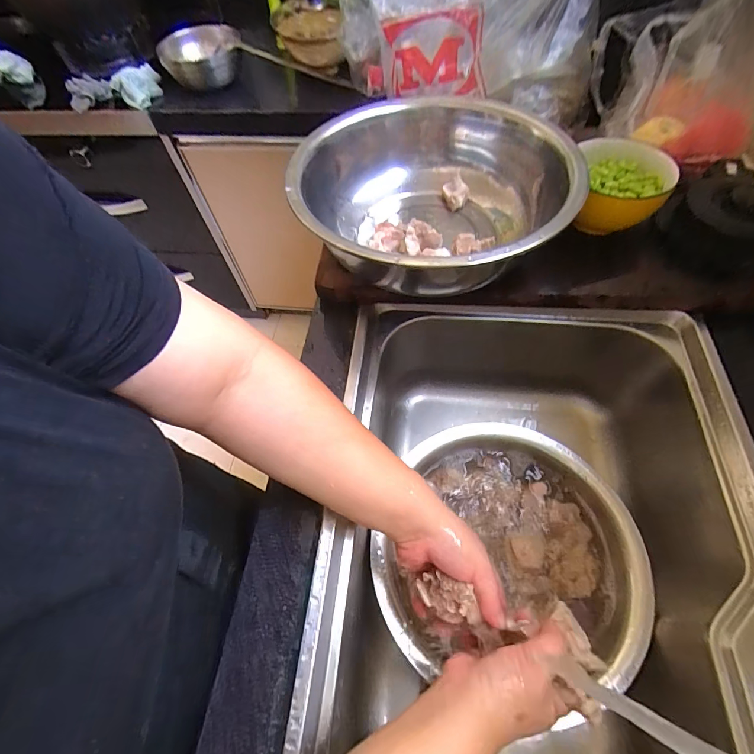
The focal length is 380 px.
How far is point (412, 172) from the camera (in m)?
0.433
